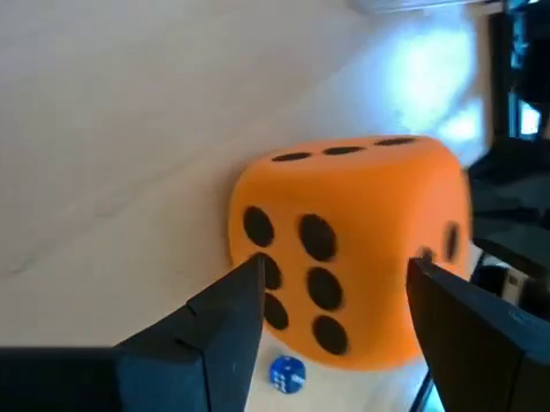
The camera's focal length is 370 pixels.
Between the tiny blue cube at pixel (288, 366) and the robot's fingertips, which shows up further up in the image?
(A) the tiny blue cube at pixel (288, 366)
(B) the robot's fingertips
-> (B)
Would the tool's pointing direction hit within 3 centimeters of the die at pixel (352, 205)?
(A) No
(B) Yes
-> (B)
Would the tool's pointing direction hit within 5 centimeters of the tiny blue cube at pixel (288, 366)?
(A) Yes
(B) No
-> (B)
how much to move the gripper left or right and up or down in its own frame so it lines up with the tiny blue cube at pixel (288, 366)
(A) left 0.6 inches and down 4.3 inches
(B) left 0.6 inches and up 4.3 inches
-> (A)
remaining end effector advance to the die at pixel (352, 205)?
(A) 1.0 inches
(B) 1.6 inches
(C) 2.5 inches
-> (A)
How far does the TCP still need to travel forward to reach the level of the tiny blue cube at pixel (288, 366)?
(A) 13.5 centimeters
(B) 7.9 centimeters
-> (B)
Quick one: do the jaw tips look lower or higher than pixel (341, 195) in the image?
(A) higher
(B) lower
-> (B)
